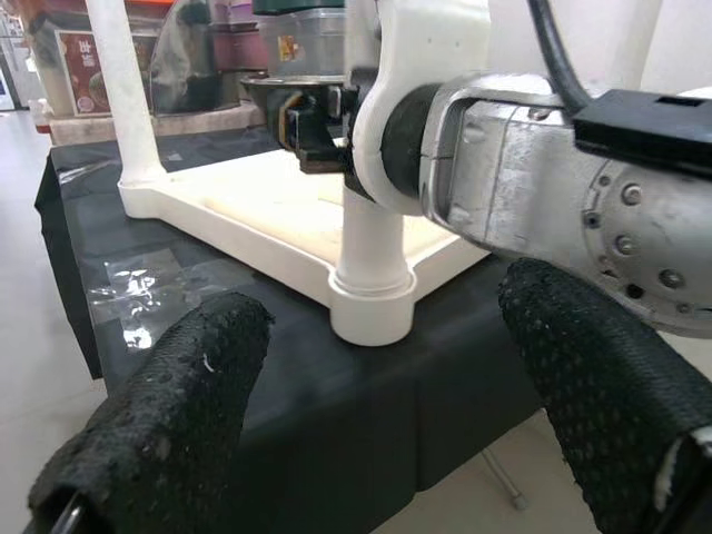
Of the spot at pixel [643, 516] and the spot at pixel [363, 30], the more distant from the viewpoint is the spot at pixel [363, 30].
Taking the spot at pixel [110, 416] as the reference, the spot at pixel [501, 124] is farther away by 7.8 cm.
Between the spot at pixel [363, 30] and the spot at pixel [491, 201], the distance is 9.9 cm.
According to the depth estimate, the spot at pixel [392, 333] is 27.5 cm from the camera.
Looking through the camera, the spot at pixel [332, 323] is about 28.6 cm away.
